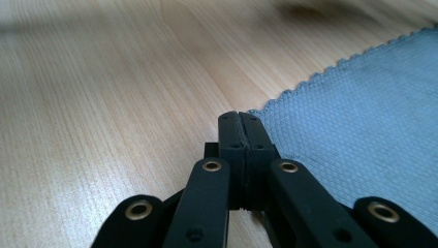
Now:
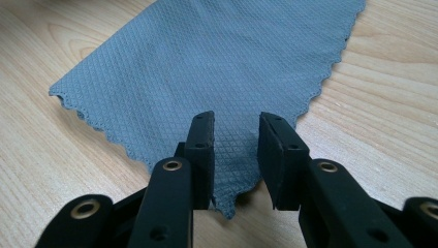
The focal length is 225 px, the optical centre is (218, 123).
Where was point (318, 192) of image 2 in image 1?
on the gripper
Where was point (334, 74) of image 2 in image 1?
out of view
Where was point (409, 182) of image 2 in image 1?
out of view
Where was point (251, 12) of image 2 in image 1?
out of view
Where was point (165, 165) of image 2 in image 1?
on the gripper
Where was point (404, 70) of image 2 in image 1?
out of view
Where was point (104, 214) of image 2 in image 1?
on the gripper
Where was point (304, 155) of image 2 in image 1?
on the gripper
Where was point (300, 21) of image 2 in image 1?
out of view
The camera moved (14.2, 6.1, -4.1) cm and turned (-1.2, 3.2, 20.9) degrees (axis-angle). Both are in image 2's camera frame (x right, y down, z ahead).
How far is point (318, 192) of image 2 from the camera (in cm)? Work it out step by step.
Same point in image 1: it moves with the camera, so can't triangulate
Depth by eye ≈ 6.0 cm
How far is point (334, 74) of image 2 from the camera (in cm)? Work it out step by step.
Same point in image 1: out of view, so can't triangulate
Depth by eye ≈ 13.3 cm
